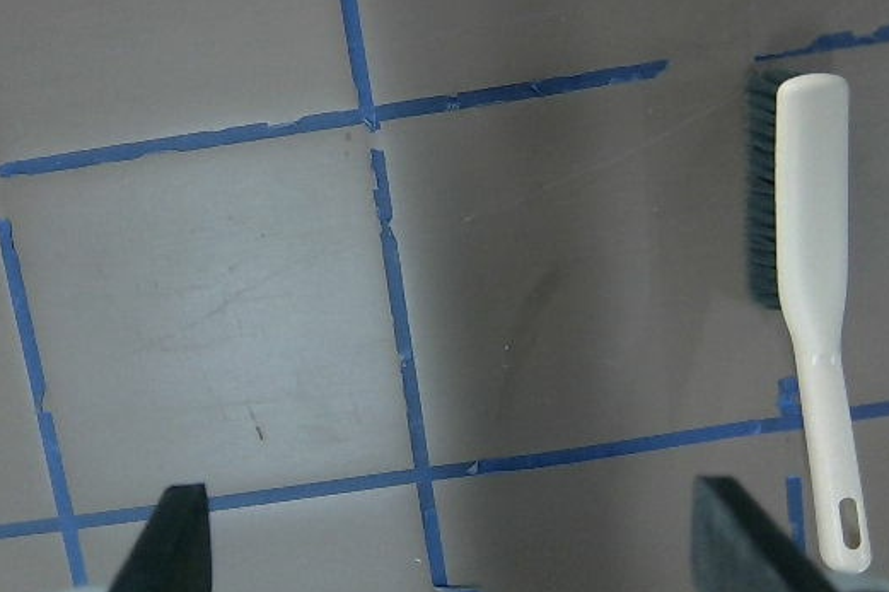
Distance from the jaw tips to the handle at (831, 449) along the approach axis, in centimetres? Around 27.7 centimetres.
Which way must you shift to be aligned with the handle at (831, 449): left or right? Right.
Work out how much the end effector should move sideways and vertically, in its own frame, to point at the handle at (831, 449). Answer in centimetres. Right by 23.8 centimetres / down by 10.5 centimetres.
